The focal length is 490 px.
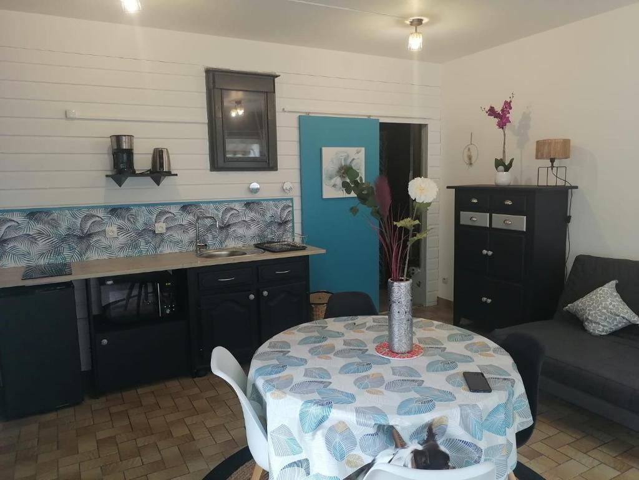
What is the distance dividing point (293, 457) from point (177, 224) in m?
2.71

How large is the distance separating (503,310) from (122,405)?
3.04m

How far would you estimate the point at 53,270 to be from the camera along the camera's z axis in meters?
3.30

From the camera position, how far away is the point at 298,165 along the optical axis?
4.54 meters

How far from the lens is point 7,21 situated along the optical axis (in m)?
3.37

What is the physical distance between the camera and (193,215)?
4082 millimetres

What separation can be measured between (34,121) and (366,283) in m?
3.23

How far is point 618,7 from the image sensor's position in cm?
357

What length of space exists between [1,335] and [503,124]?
4.08 meters

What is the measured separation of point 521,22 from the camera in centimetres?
386

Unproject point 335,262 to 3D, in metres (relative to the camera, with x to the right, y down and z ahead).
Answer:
(0.16, 0.22, 4.80)

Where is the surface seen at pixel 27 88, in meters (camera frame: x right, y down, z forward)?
(-2.08, -1.07, 3.46)

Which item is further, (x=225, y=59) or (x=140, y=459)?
(x=225, y=59)

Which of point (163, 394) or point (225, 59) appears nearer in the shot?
point (163, 394)

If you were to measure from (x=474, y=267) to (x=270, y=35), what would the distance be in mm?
2673

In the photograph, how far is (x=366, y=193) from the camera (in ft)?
6.47

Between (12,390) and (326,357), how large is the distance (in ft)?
7.19

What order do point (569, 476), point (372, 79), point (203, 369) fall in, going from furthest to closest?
point (372, 79), point (203, 369), point (569, 476)

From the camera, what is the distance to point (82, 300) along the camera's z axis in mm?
3736

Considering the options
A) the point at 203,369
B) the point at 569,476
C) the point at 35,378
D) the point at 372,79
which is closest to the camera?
the point at 569,476

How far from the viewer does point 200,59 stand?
402 centimetres

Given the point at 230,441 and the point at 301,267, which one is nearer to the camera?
the point at 230,441

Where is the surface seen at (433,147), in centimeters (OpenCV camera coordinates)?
(124, -101, 532)
